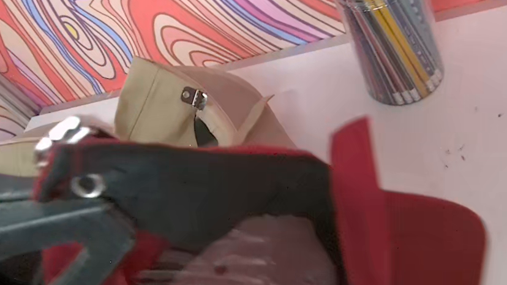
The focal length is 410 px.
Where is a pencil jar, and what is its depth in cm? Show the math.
Position in the image: (384, 7)
Endpoints: (352, 43), (432, 27)
Apparent size = √((432 - 352)² + (43 - 27)²) = 82 px
Physical size ≈ 7.9 cm
Distance from the camera = focal length · physical size / apparent size = 410 · 7.9 / 82 = 39.5 cm
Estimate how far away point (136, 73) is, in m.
0.484
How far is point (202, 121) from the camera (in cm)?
50.5
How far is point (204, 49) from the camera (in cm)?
69.7
